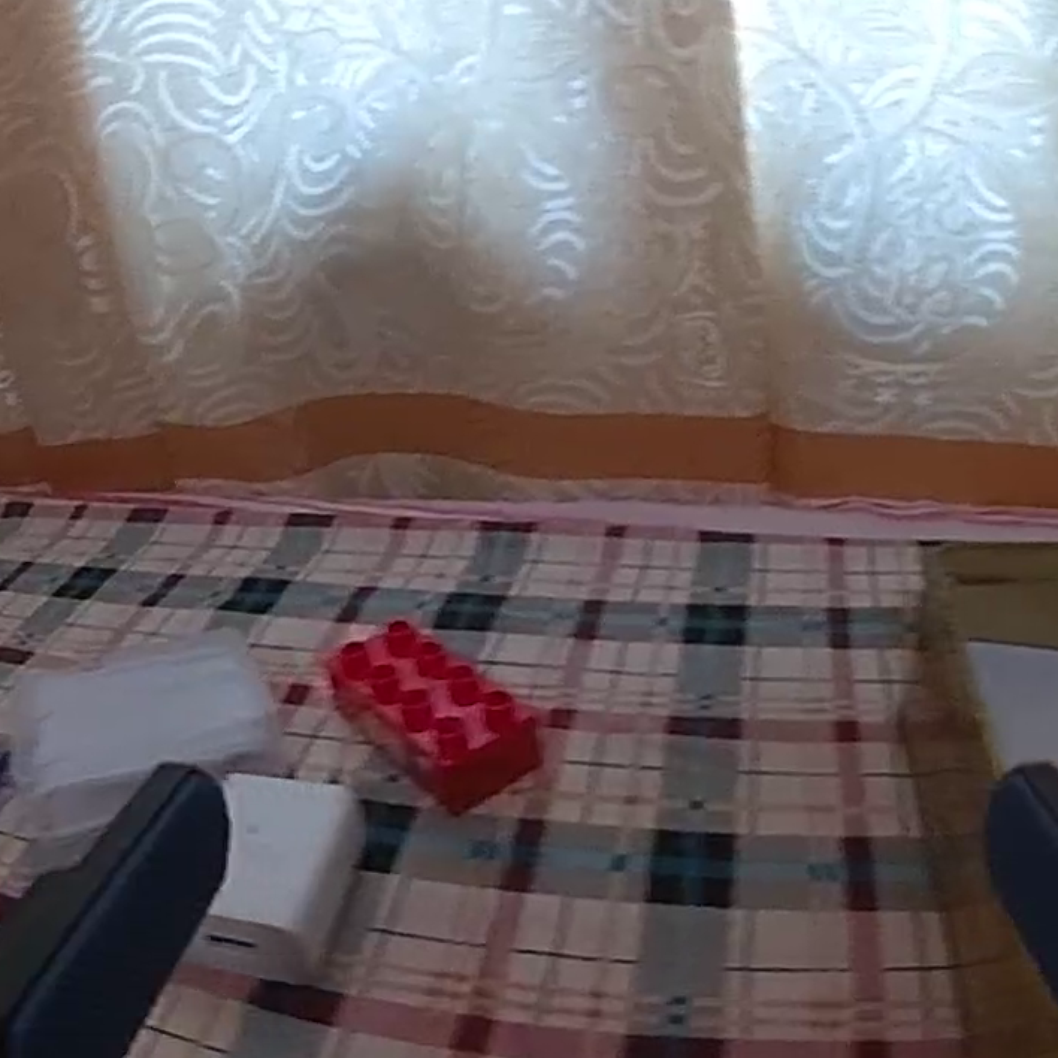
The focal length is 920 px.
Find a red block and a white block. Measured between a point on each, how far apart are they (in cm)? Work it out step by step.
Red block: pixel (466, 740), depth ≈ 22.7 cm
White block: pixel (293, 834), depth ≈ 19.3 cm
Difference across the image ≈ 4.0 cm
Depth difference = 22.7 - 19.3 = 3.4 cm
Straight-line distance = √(difference across the image² + depth difference²) = √(4.0² + 3.4²) = 5.2 cm
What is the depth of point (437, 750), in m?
0.226
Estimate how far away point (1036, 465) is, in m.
0.357
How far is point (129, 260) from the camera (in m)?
0.344
